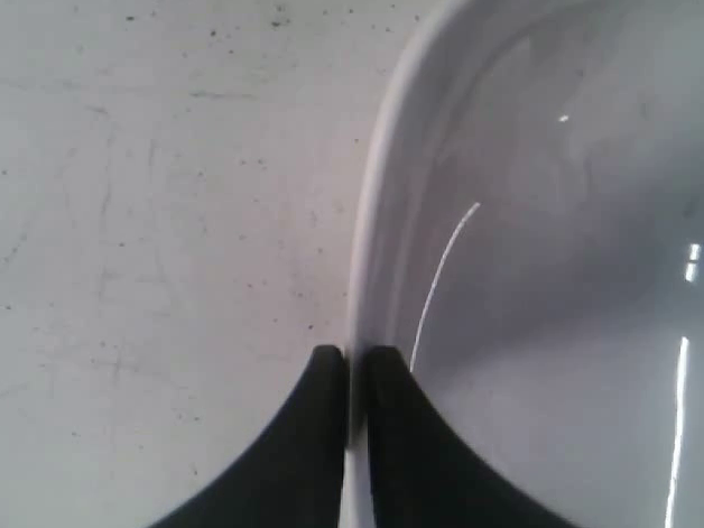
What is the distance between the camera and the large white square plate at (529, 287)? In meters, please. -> Around 0.136 meters.
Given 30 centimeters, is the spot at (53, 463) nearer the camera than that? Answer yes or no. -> Yes.
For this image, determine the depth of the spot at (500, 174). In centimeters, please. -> The spot at (500, 174) sits about 12.5 centimeters away.
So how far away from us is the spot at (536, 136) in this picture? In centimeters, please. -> Somewhere near 12.3 centimeters.
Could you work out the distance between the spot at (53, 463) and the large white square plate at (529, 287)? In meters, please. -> 0.122 meters
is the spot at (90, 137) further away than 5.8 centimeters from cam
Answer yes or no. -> Yes.
